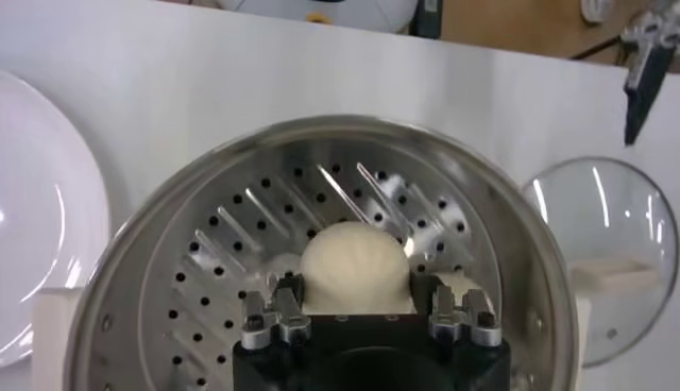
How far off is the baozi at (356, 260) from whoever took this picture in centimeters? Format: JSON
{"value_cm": 22.6}
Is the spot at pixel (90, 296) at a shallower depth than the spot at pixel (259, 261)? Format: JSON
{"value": true}
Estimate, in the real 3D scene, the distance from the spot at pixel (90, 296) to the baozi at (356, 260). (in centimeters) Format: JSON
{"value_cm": 14.5}
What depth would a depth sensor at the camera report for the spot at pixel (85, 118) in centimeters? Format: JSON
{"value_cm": 35.8}
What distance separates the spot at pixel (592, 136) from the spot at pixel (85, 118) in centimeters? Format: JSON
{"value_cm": 61.0}
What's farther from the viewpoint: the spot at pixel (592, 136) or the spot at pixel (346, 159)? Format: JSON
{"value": "spot at pixel (592, 136)"}
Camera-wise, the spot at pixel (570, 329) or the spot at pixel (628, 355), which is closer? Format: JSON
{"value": "spot at pixel (570, 329)"}
